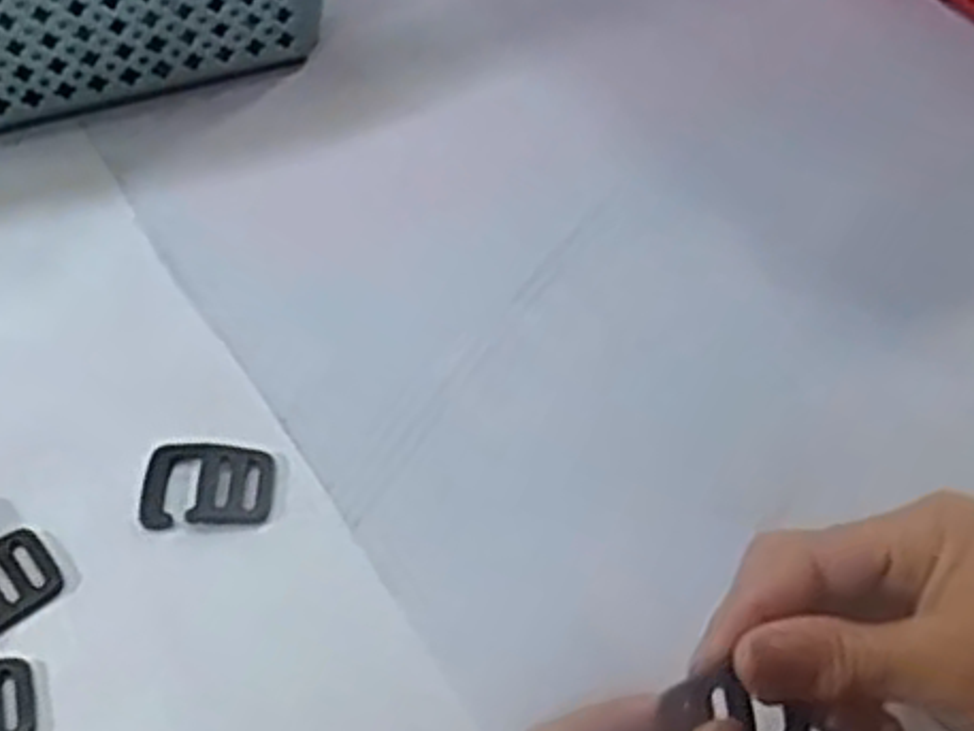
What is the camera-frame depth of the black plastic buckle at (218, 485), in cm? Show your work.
Edges: (141, 487), (276, 487)
True span parallel to the image plane ~ 4.6 cm
Span in pixels = 276 - 141 = 135 px
Focal length ~ 1300 px
Distance = focal length * true span / span in pixels = 1300 * 4.6 / 135 = 44.3 cm
